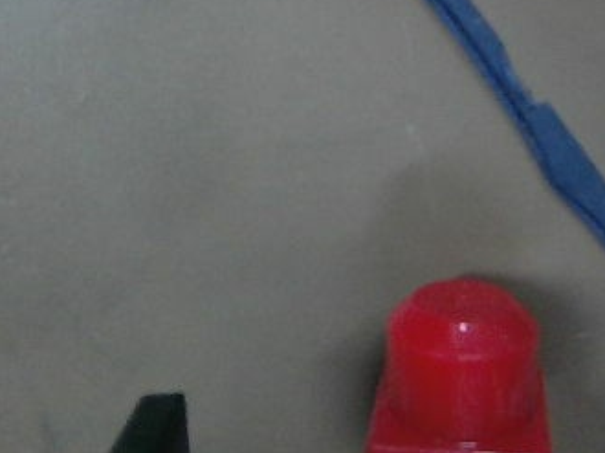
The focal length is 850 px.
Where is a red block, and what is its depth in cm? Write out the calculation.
Pixel: (459, 435)
Edge pixels: (374, 411), (545, 411)
Size in pixels = 545 − 374 = 171 px
Real size ≈ 3.0 cm
Depth = focal length × real size / size in pixels = 850 × 3.0 / 171 = 14.9 cm
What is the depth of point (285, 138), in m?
0.163
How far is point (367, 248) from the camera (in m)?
0.166
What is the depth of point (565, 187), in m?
0.159
